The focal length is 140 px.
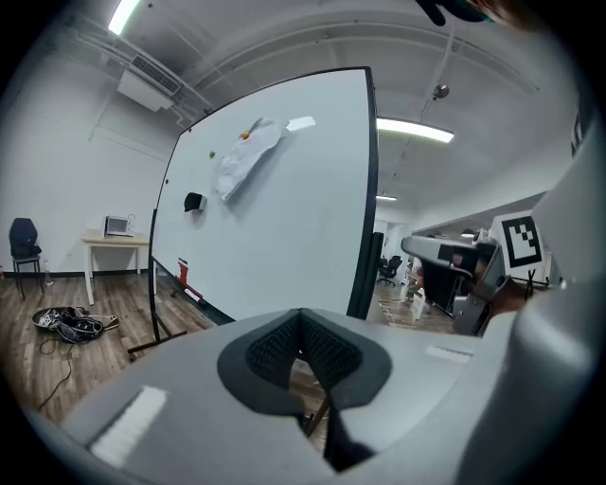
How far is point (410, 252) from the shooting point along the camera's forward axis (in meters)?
0.152

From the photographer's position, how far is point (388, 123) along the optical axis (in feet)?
4.432

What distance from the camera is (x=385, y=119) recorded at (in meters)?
1.308

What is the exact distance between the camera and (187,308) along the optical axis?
1.411m
